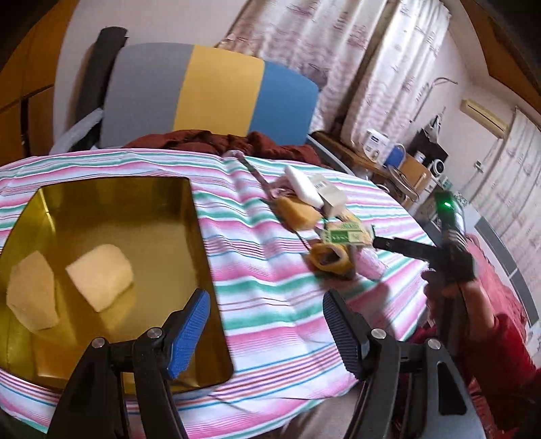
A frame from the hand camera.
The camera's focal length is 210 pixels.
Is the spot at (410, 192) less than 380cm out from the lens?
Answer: yes
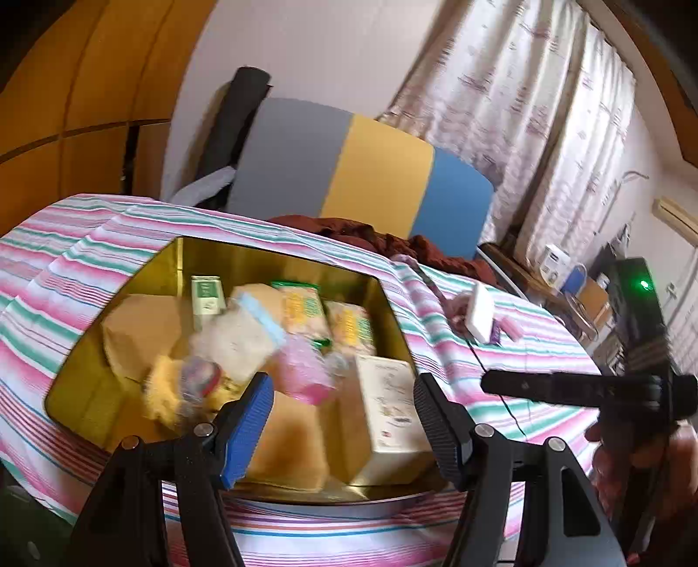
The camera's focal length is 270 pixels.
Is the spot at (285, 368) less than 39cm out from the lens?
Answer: yes
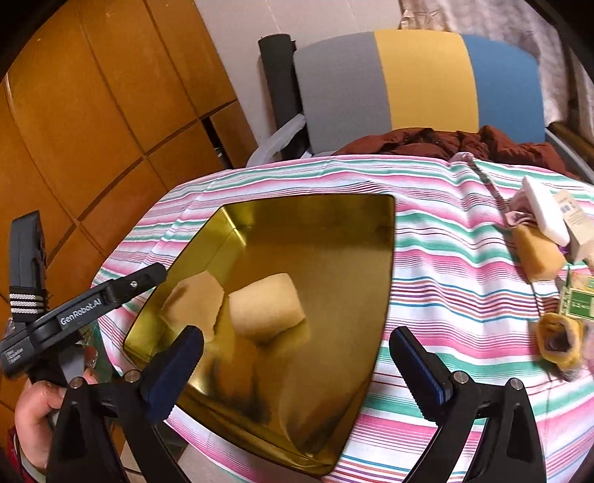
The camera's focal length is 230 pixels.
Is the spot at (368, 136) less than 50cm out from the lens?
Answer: no
